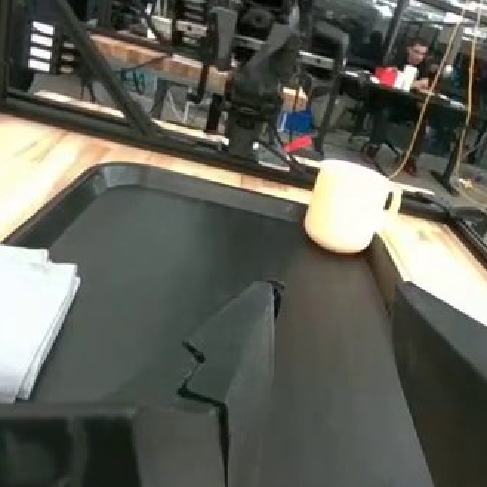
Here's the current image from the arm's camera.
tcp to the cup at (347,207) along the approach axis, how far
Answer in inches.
17 inches
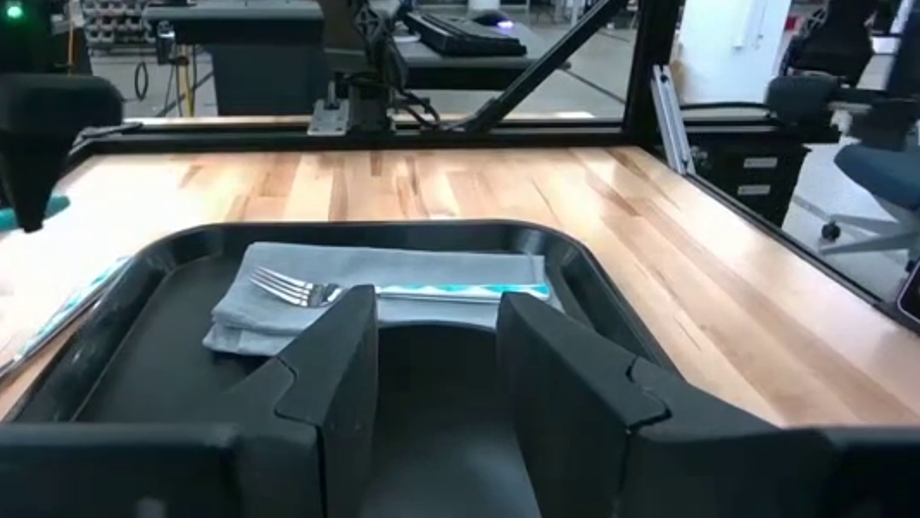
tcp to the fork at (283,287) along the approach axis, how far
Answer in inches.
10 inches
